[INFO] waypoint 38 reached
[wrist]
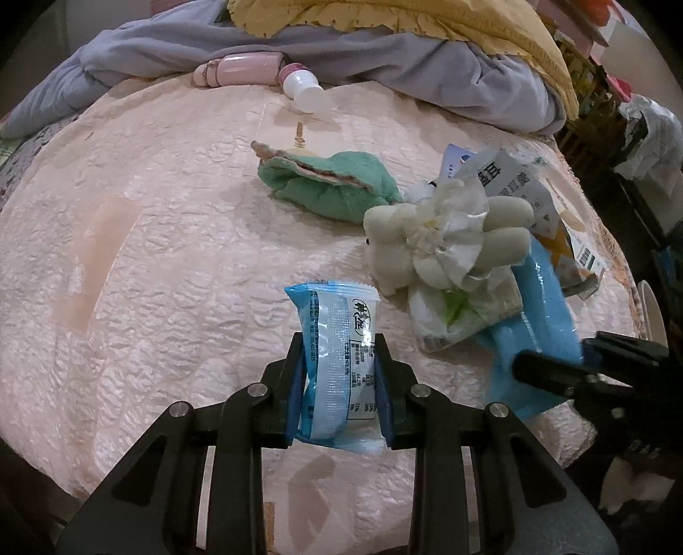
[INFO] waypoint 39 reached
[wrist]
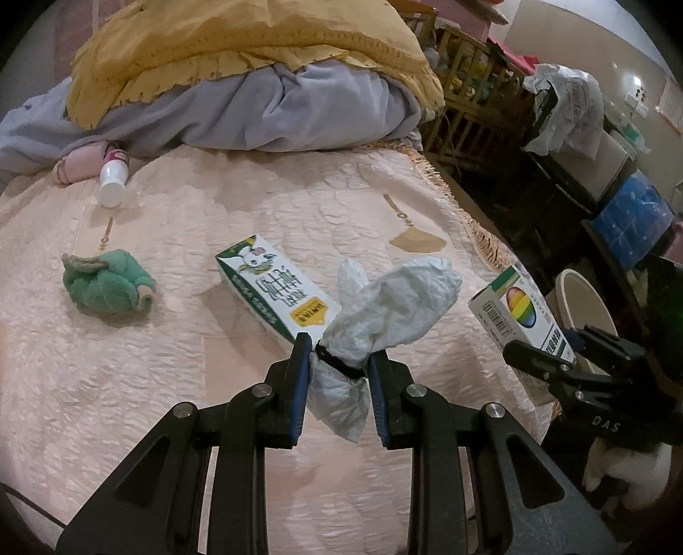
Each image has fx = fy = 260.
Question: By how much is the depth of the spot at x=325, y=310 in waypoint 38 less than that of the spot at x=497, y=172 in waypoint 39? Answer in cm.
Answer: 108.4

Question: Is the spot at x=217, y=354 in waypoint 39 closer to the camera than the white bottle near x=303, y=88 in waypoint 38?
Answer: yes

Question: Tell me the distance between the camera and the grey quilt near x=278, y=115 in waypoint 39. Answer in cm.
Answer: 27.0

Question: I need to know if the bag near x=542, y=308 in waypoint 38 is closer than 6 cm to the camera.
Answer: no

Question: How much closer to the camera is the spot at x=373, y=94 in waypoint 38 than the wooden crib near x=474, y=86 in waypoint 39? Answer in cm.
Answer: 43.9

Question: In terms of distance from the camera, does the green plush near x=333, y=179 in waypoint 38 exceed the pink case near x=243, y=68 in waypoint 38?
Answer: no

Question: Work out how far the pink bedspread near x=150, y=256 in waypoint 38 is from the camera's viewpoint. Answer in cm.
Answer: 17.1

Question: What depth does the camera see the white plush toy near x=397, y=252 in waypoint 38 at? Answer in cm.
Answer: 16.0

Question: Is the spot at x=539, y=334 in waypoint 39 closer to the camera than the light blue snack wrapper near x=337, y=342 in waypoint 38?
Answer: no

